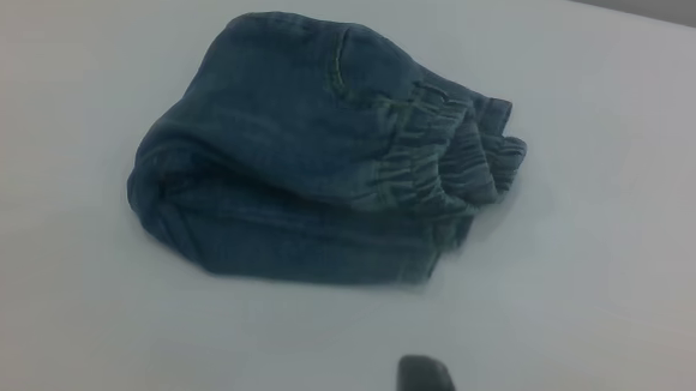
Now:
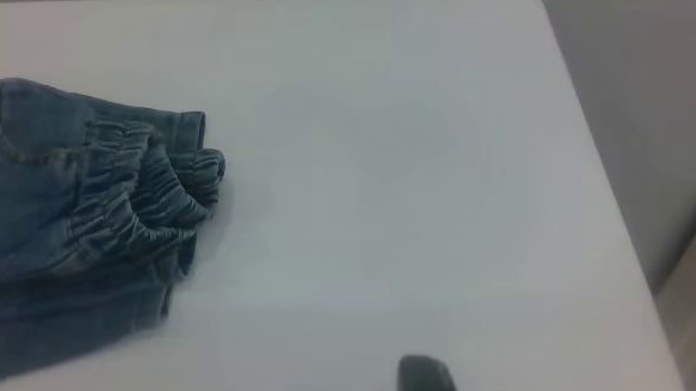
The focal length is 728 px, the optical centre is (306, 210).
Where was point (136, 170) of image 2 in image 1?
[449, 138]
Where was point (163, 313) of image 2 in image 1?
[429, 274]
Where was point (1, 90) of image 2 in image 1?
[348, 32]
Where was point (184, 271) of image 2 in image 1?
[458, 243]
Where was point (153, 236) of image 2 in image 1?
[446, 202]
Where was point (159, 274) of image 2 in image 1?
[434, 238]
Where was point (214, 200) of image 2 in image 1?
[506, 188]
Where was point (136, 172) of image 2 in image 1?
[449, 139]
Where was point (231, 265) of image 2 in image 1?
[500, 254]
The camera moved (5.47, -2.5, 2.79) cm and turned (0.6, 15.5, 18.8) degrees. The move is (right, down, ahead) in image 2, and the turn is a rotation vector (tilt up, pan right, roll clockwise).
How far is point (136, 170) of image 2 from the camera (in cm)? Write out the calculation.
In image 1: (449, 138)
Lens distortion: small
With the camera's turn undone = (449, 138) rotated by (-0.6, -15.5, -18.8) degrees = (224, 137)
Disparity in x = 224 - 136 = 88 px
Pixels from centre = 224 - 306 = -82 px
Depth = (focal length * move right - pixels from centre * move ahead) / disparity = (728 * 5.47 - (-82) * 2.79) / 88 = (3982.16 - (-228.78)) / 88 = 4210.94 / 88 = 47.9 cm
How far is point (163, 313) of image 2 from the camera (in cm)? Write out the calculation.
In image 1: (429, 274)
Lens distortion: small
With the camera's turn undone = (429, 274) rotated by (-0.6, -15.5, -18.8) degrees = (249, 270)
Disparity in x = 249 - 163 = 86 px
Pixels from centre = 249 - 306 = -57 px
Depth = (focal length * move right - pixels from centre * move ahead) / disparity = (728 * 5.47 - (-57) * 2.79) / 86 = (3982.16 - (-159.03)) / 86 = 4141.19 / 86 = 48.2 cm
